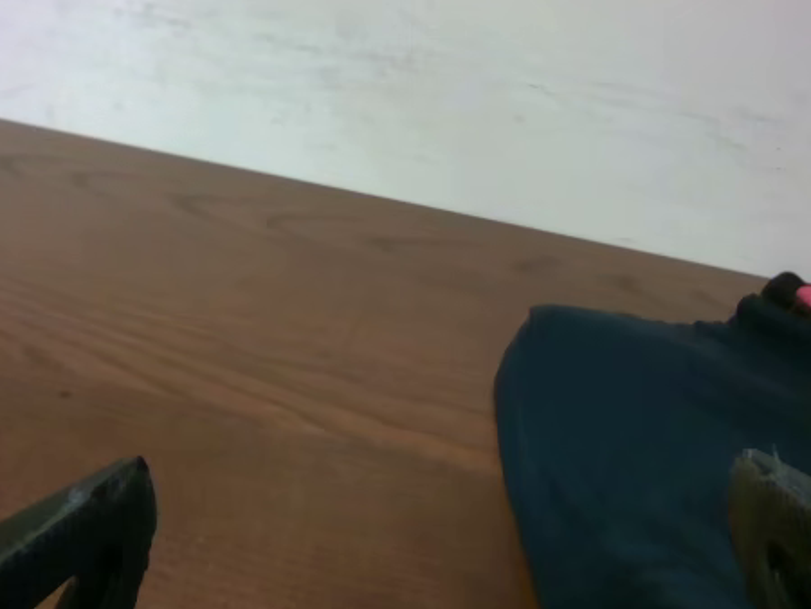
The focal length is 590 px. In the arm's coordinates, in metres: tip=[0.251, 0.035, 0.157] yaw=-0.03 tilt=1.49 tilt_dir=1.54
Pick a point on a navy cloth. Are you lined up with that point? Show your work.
Navy cloth: pixel (638, 399)
Going straight down, the gripper lands: below the picture
Gap right in the picture ~ 0.146 m
Gap up in the picture ~ 0.229 m
Picture right, in the arm's axes = (cos(yaw), sin(yaw)) = (cos(-0.03), sin(-0.03)) = (1.000, -0.030)
Picture up, in the arm's axes = (-sin(yaw), cos(yaw)) = (0.030, 1.000)
Move = gap right * picture right + gap up * picture up = 0.146 * (1.000, -0.030) + 0.229 * (0.030, 1.000) = (0.153, 0.225) m
New position = tip + move = (0.251, 0.035) + (0.153, 0.225) = (0.404, 0.260) m
Distance to move = sqrt(0.153**2 + 0.225**2) = 0.272 m
Lined up (within 0.02 m)? 0.272 >= 0.02, so no
